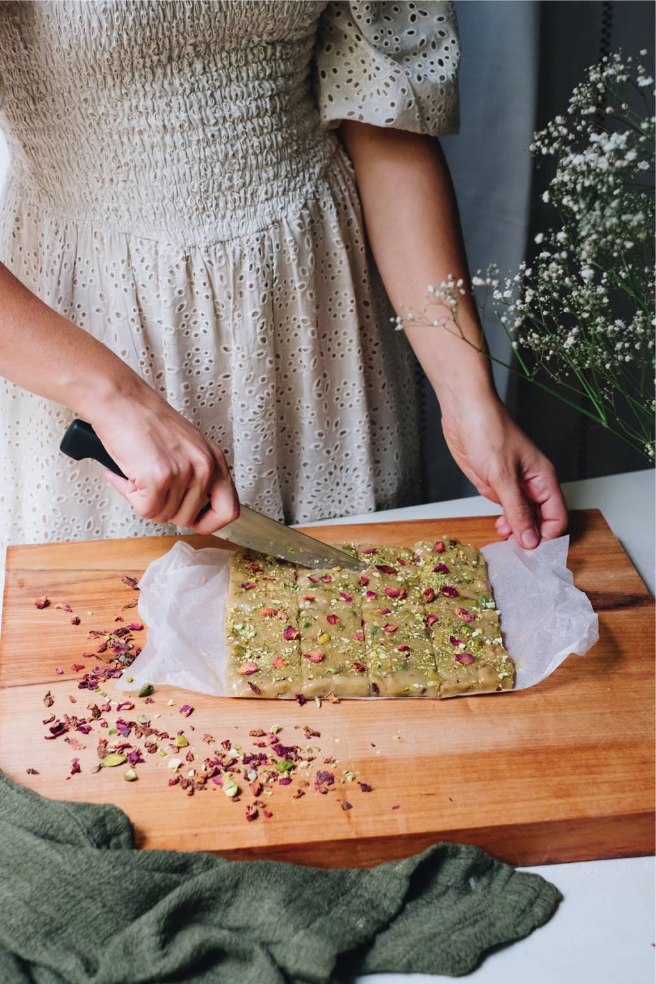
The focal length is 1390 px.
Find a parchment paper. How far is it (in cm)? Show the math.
Pixel: (205, 588)
Opposite edges: (147, 623), (591, 607)
Apparent size = √((591 − 147)² + (623 − 607)²) = 444 px
Actual size ≈ 35.3 cm
Depth = focal length × actual size ÷ apparent size = 1390 × 35.3 ÷ 444 = 110.5 cm
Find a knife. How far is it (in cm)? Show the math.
Pixel: (233, 531)
Opposite edges: (65, 437), (357, 570)
Apparent size = √((357 − 65)² + (570 − 437)²) = 321 px
Actual size ≈ 26.4 cm
Depth = focal length × actual size ÷ apparent size = 1390 × 26.4 ÷ 321 = 114.3 cm
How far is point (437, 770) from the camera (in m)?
0.99
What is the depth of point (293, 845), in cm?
94.0
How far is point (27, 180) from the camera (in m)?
1.19
